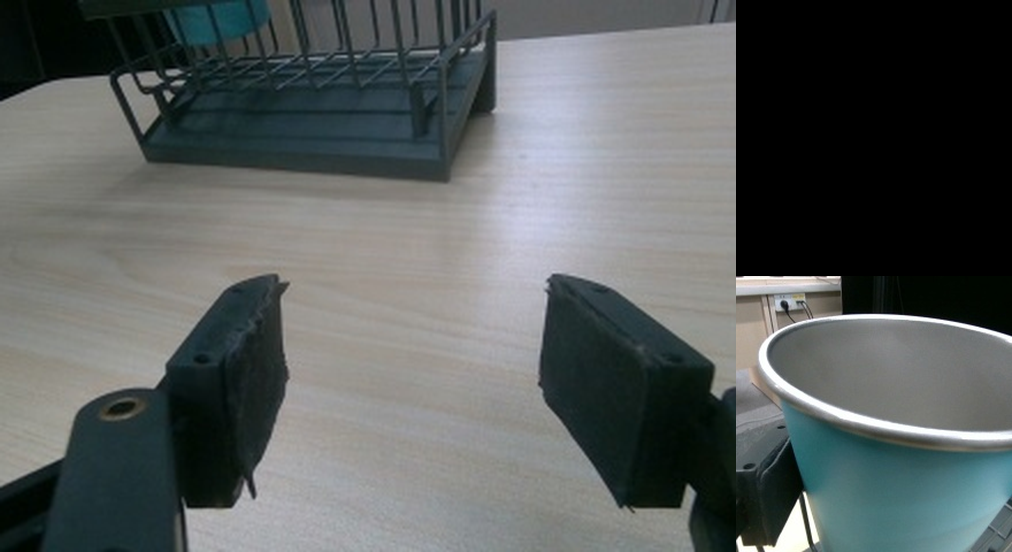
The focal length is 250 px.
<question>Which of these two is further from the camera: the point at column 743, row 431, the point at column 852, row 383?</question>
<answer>That's the point at column 743, row 431.</answer>
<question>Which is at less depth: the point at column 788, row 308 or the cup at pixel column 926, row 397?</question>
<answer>The cup at pixel column 926, row 397 is closest.</answer>
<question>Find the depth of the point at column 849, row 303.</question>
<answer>The depth is 127.0 centimeters.</answer>
